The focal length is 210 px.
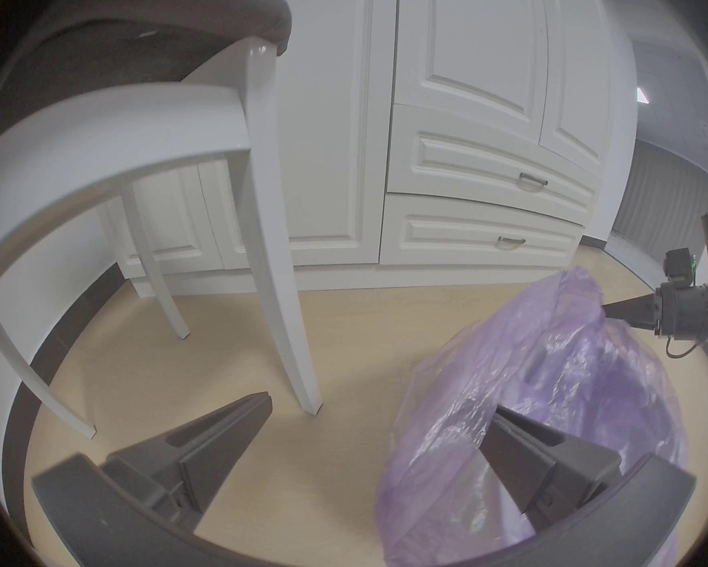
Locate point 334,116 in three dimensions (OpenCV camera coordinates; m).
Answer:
(-0.038, -0.317, 0.336)

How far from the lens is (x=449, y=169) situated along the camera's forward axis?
404 mm

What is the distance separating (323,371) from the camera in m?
0.36

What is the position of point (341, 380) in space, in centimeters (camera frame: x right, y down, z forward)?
(-2.4, 17.1, 34.8)

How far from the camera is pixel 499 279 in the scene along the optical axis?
2.005ft

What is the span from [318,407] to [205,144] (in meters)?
0.33

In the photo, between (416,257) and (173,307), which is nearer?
(173,307)

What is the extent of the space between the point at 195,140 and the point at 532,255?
824 mm

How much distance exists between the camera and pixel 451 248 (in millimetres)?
525

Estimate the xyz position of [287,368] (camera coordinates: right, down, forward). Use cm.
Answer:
(-7.7, 9.7, 22.3)

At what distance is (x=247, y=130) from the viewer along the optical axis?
95 mm

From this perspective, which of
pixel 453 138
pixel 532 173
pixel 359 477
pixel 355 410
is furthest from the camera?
pixel 532 173

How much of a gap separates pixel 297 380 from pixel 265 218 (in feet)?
0.62

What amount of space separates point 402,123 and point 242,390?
22.92 inches

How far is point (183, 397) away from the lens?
0.29m

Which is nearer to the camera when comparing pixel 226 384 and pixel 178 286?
pixel 226 384

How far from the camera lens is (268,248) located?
0.452 feet

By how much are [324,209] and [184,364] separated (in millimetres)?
449

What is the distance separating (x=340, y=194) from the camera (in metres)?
0.43

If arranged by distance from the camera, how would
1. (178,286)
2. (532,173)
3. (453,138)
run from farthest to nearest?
(178,286) > (532,173) > (453,138)

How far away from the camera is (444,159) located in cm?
39.0

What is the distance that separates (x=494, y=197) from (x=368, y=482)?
2.074 ft
